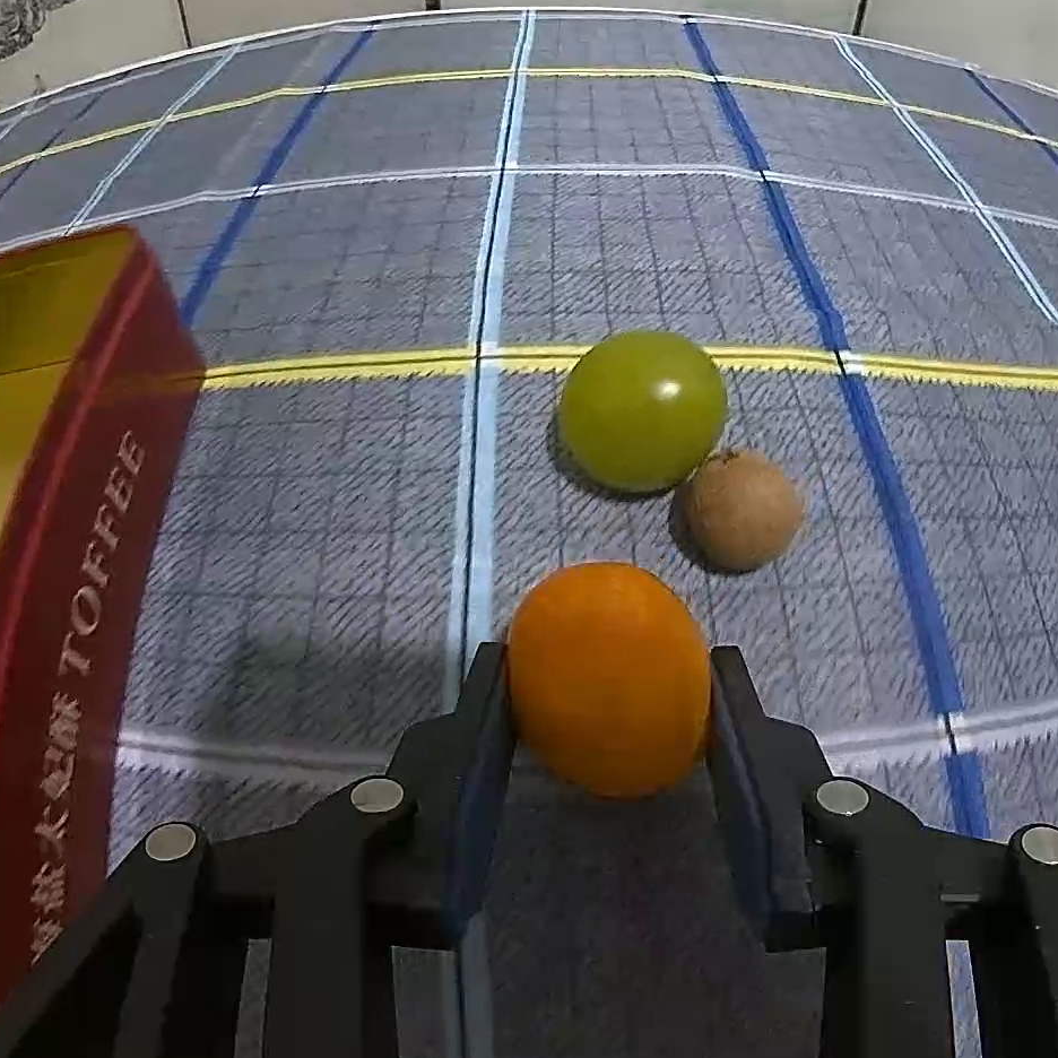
The estimated width of the dark brown fruit seen at (744, 510) is 2.4 centimeters.
